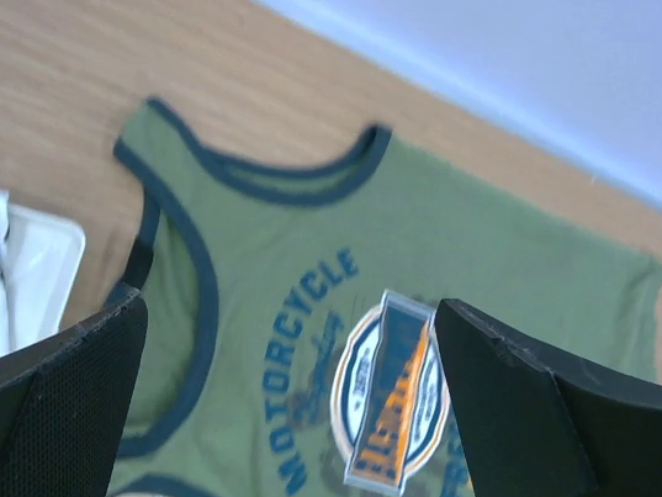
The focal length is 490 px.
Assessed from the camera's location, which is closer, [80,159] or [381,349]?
[80,159]

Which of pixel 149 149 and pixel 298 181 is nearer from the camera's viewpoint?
pixel 149 149

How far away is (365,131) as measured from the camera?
527mm

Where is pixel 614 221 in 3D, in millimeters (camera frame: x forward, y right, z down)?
(654, 374, -36)

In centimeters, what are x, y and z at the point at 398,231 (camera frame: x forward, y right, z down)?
(51.1, 7.0, -1.8)

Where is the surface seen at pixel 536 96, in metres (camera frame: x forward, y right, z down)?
(0.587, 0.245, -0.181)

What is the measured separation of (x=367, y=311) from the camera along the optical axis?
0.474m

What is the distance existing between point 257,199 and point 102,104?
16.0cm

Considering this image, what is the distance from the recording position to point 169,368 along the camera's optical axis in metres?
0.389

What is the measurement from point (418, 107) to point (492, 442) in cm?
50.1

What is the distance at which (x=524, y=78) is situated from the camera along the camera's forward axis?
564mm

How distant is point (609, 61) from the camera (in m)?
0.517

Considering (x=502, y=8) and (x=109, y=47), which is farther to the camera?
(x=502, y=8)

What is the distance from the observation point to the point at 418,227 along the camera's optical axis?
52.3 cm

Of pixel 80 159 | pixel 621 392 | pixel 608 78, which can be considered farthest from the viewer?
pixel 608 78

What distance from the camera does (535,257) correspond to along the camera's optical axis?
0.580 metres

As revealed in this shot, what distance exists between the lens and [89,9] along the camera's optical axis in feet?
1.434

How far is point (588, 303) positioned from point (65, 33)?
634 millimetres

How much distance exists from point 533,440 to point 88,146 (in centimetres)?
41.7

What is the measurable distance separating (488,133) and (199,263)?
1.279 feet

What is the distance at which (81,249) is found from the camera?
0.342 meters

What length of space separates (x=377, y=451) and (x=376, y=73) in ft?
1.315

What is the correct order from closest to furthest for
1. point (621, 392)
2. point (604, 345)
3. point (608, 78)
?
point (621, 392) < point (608, 78) < point (604, 345)
